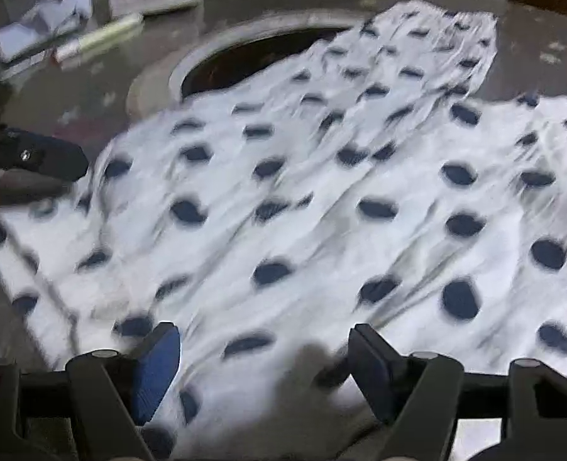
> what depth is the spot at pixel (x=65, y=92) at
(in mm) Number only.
432
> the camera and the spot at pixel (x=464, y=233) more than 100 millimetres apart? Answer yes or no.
yes
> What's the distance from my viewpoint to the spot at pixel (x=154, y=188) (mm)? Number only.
258
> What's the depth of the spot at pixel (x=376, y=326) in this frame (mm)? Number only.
184
